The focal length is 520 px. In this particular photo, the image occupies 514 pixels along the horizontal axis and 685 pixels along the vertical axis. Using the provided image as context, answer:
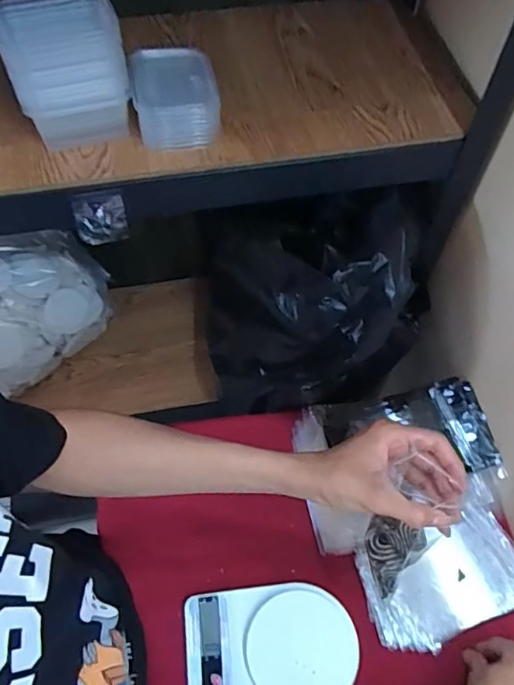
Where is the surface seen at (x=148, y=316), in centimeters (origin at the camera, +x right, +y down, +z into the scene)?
(-22.2, -5.1, 106.4)

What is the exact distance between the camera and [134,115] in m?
0.536

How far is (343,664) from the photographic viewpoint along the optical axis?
52.6cm

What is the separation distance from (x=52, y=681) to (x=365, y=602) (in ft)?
1.242

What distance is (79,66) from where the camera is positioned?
49.2cm

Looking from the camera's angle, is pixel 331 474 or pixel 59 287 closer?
pixel 331 474

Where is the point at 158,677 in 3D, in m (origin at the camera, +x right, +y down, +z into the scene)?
(-0.107, 0.365, 0.547)

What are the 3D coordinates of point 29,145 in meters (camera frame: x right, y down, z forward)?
(-0.237, -0.204, 0.555)

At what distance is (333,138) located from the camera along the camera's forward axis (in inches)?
22.52

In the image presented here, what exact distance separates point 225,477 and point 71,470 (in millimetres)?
134

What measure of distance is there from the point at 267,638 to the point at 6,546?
34.6 centimetres

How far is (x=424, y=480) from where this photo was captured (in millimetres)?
476

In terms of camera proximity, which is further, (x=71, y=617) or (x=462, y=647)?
(x=462, y=647)

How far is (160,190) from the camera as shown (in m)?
0.551

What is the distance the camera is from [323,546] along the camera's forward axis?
614mm

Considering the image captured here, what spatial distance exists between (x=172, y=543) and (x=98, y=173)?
0.429 meters

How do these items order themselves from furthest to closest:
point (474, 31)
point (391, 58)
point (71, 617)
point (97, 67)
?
point (474, 31) > point (391, 58) > point (97, 67) > point (71, 617)

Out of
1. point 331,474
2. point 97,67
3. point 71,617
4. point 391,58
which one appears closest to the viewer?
point 71,617

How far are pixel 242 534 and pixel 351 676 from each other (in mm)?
191

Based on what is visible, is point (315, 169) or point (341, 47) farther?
point (341, 47)

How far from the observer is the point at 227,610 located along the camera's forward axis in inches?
22.35

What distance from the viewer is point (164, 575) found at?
606mm

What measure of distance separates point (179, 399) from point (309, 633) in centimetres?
51.1
